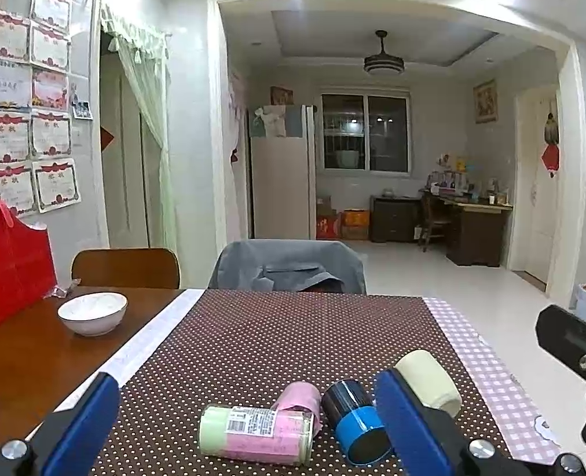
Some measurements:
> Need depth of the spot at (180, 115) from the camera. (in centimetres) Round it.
244 centimetres or so.
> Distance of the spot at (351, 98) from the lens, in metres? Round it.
The camera is 4.99 metres from the spot at (351, 98).
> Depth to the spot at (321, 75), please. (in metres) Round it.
Approximately 4.88 metres.
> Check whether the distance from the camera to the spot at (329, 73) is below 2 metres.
No.
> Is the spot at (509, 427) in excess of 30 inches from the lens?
No.
